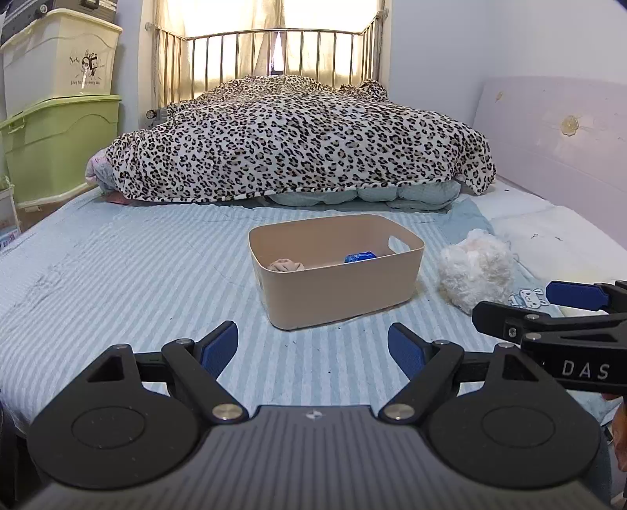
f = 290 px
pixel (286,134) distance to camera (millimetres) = 883
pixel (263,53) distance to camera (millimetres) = 1805
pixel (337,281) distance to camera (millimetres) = 442
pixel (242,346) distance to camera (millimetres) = 429
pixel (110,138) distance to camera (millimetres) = 1280
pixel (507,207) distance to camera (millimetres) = 864
